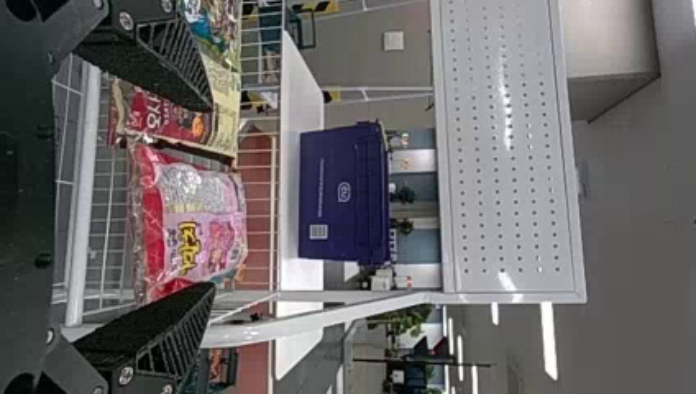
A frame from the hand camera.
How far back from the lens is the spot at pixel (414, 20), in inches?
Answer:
91.6 inches
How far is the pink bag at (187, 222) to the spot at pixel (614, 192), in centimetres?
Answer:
293.2 centimetres
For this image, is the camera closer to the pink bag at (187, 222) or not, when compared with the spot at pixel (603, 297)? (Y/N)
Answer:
Y
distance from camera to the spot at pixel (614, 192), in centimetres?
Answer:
250.2 centimetres
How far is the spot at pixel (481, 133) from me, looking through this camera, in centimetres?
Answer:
54.2 centimetres
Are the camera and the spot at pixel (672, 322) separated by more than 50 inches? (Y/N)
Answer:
Y
